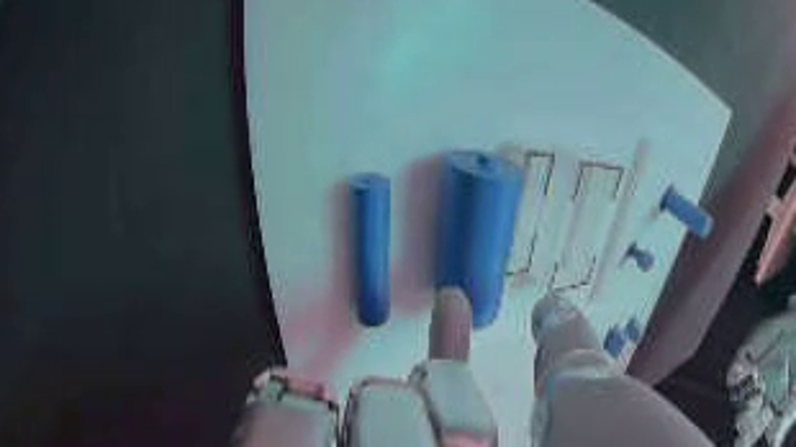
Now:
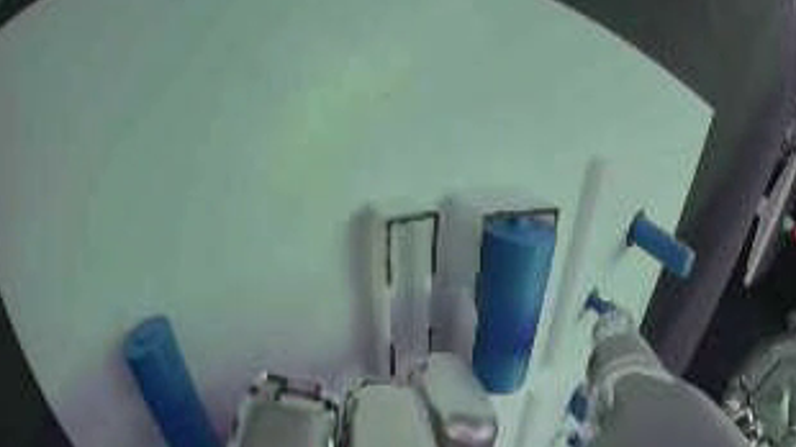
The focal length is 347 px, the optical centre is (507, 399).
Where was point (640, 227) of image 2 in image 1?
[671, 196]
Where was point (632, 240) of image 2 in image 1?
[665, 206]
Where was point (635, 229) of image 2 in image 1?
[667, 198]
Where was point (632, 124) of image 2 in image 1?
[669, 115]
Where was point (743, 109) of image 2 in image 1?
[759, 112]
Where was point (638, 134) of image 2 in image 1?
[672, 123]
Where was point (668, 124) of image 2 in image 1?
[693, 118]
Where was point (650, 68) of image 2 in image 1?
[685, 73]
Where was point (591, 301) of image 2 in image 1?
[632, 251]
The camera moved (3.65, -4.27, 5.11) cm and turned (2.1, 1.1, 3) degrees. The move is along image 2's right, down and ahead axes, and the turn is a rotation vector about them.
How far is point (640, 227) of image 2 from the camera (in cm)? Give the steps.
Same point in image 1: (671, 196)
Lens distortion: too large to triangulate
Estimated depth ≈ 20.3 cm
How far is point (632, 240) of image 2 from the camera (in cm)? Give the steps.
Same point in image 1: (665, 206)
Lens distortion: too large to triangulate
Estimated depth ≈ 21.2 cm
